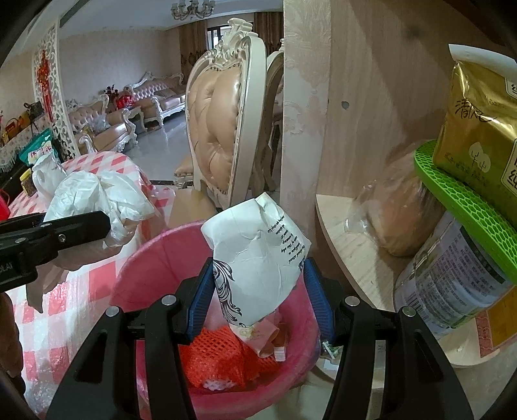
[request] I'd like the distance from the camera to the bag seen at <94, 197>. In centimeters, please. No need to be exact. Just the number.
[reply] 10
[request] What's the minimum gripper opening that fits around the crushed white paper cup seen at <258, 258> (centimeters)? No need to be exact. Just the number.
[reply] 6
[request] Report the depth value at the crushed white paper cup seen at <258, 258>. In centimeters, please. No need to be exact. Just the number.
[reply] 10
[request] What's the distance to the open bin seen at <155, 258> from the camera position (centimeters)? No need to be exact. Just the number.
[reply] 24
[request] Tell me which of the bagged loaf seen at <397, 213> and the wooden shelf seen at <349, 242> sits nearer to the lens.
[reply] bagged loaf
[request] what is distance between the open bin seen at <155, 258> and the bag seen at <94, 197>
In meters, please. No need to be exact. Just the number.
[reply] 0.17
